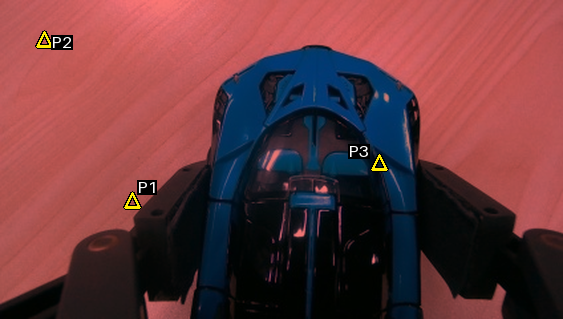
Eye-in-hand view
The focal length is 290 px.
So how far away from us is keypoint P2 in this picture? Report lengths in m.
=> 0.134m
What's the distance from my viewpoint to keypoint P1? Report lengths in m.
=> 0.111m
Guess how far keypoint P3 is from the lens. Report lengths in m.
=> 0.080m
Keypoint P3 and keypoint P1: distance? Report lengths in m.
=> 0.092m
